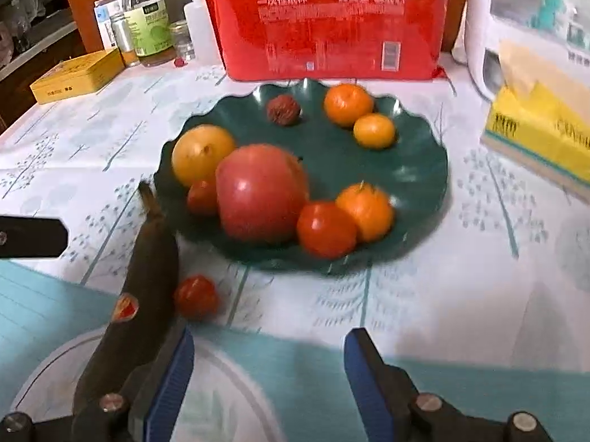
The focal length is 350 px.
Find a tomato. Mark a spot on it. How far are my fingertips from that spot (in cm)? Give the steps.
Where the fingertips would meet: at (271, 340), depth ≈ 12.9 cm
Tomato: at (328, 232), depth ≈ 19.1 cm
Ahead = object depth − fingertip depth = 19.1 − 12.9 = 6.2 cm
Right of the fingertips ≈ 3.2 cm
Down from the fingertips ≈ -4.4 cm
Total distance = √(ahead² + right² + down²) = √(6.2² + 3.2² + (-4.4)²) = 8.2 cm
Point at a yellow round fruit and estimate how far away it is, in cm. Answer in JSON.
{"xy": [199, 151], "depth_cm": 24.5}
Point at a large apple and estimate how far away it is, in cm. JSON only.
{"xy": [262, 184], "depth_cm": 19.4}
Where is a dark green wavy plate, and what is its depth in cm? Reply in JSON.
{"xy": [413, 168], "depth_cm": 25.8}
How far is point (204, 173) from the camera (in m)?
0.250
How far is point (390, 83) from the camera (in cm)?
38.1
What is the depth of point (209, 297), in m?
0.200
